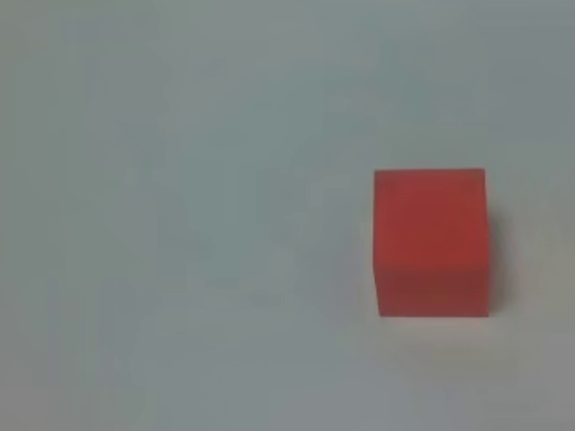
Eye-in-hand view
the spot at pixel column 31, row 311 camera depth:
41.2 centimetres
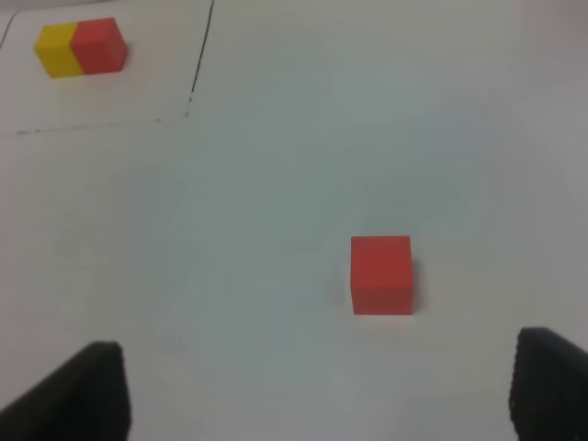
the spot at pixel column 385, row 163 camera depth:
47.6 centimetres
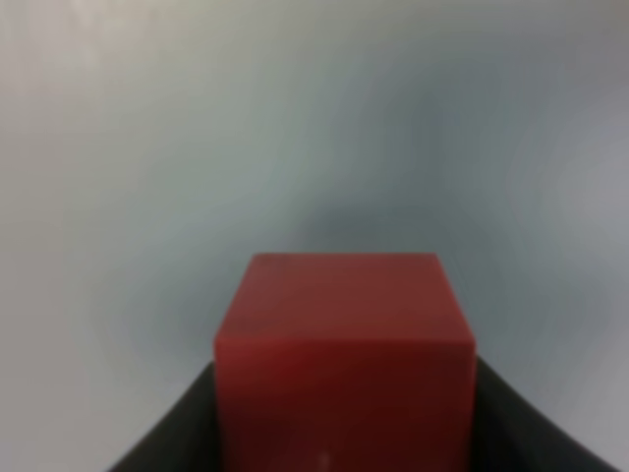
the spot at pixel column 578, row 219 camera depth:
19.6 centimetres
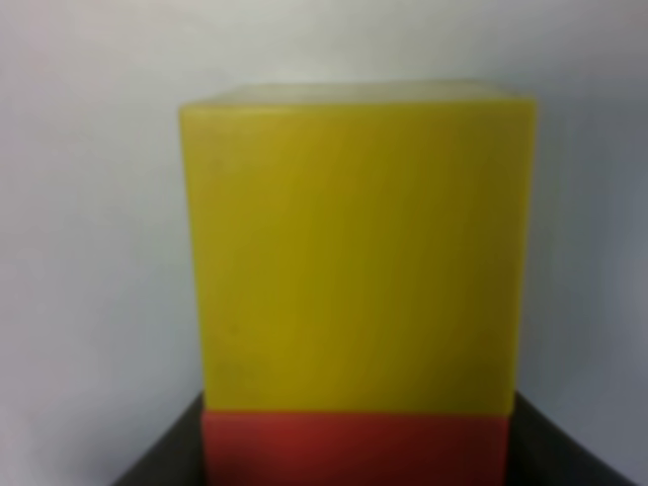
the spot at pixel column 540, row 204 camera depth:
11.7 centimetres
